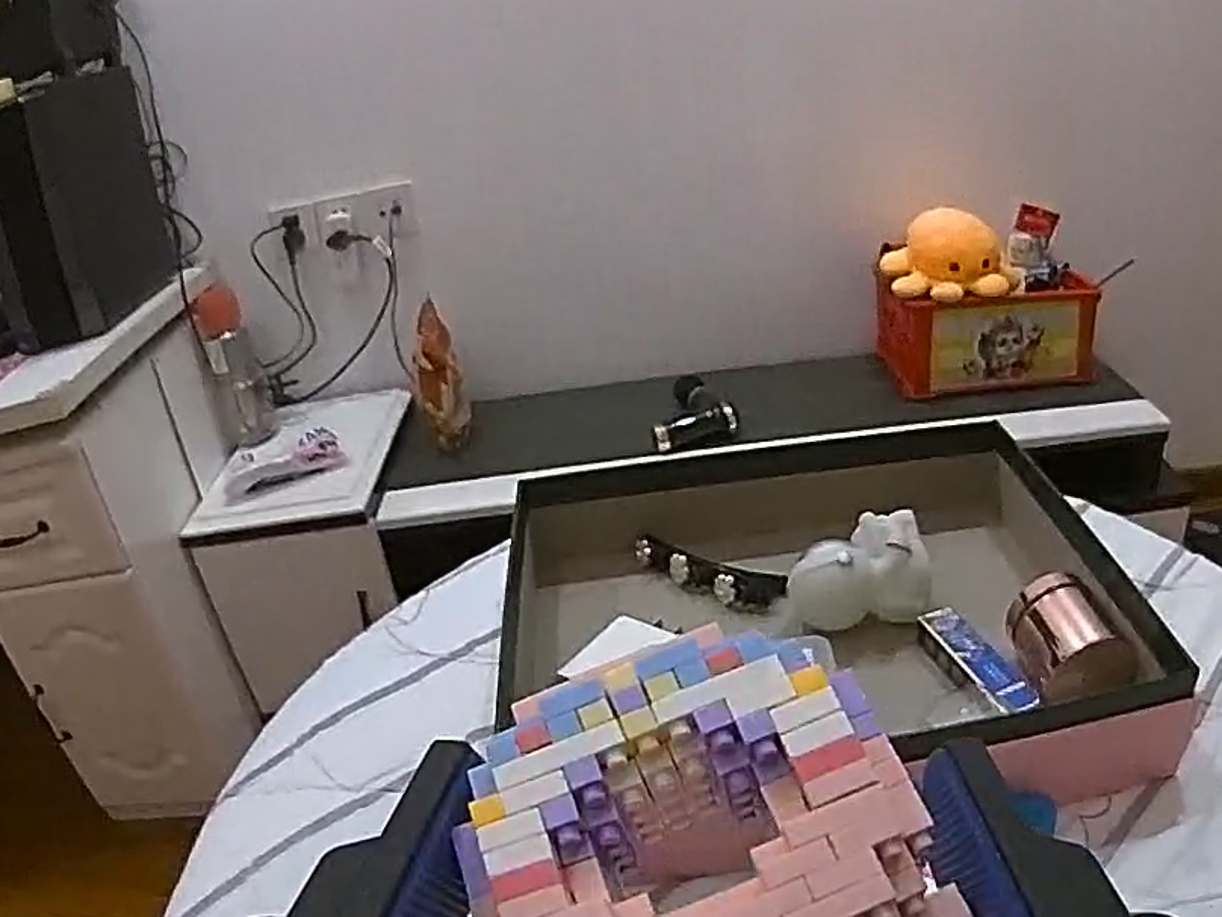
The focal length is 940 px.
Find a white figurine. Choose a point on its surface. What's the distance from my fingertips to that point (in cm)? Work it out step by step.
Where the fingertips would meet: pixel (694, 760), depth ≈ 13.1 cm
White figurine: pixel (841, 583), depth ≈ 43.3 cm
Forward = object depth - fingertip depth = 43.3 - 13.1 = 30.2 cm
Right of the fingertips ≈ 6.8 cm
Down from the fingertips ≈ -0.4 cm
Straight-line distance = sqrt(forward^2 + right^2 + down^2) = sqrt(30.2^2 + 6.8^2 + (-0.4)^2) = 31.0 cm
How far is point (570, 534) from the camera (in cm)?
52.0
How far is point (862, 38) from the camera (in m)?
1.310
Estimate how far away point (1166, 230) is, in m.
1.511
